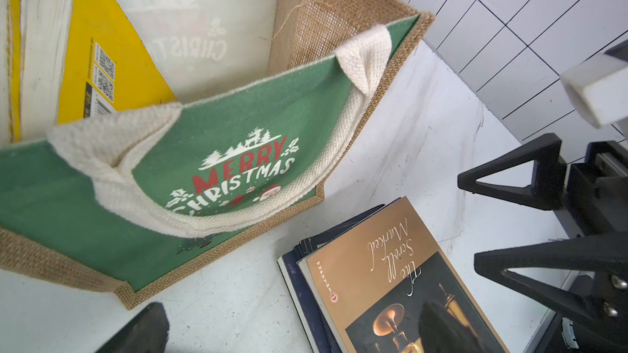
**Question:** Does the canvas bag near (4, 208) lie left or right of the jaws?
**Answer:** Left, judging by the image.

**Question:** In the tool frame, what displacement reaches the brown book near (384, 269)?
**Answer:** Move 0.093 m right, 0.110 m down and 0.122 m forward.

